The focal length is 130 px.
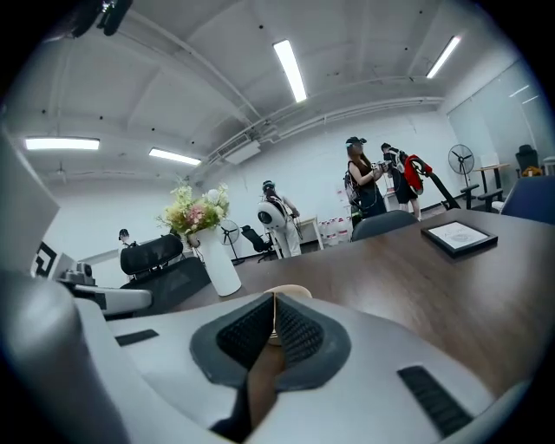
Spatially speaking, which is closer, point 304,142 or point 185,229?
point 185,229

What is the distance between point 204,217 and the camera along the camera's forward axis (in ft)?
1.148

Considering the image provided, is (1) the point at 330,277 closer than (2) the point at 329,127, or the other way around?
(1) the point at 330,277

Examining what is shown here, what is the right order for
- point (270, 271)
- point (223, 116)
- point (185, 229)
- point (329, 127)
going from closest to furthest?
1. point (185, 229)
2. point (270, 271)
3. point (223, 116)
4. point (329, 127)

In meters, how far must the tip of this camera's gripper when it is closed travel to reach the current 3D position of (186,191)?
0.374

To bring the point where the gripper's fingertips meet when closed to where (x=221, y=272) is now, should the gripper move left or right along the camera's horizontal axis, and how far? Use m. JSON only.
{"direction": "left", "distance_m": 0.175}

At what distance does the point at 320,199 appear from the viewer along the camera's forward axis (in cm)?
290.6

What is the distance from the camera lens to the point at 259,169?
3322mm

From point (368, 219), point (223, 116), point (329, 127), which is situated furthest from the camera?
point (329, 127)

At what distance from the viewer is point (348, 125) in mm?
2422

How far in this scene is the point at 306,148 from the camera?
2.848m

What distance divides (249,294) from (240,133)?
2.932 meters

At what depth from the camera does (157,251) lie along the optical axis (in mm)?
569

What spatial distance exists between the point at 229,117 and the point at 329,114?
210.4 cm

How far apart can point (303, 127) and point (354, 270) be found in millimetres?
3163

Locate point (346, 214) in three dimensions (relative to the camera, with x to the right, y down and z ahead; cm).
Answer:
(154.8, -29.4, 273.7)

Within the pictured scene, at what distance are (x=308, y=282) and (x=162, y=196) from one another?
4053mm

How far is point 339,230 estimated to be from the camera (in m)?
2.610

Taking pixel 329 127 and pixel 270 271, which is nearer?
pixel 270 271

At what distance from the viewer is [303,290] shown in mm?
223

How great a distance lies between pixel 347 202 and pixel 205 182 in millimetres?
4333

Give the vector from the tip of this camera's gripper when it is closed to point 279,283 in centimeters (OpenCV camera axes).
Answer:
(1.4, 11.8, 27.9)

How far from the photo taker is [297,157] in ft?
9.702

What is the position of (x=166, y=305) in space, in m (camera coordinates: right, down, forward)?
(-0.587, 0.411, 0.505)

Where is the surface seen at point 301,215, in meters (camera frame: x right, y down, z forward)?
(0.574, -0.293, 3.108)

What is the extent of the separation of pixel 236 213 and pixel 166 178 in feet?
7.123

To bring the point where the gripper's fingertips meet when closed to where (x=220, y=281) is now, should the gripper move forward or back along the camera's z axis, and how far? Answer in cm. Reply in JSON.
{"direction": "forward", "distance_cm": 28.7}
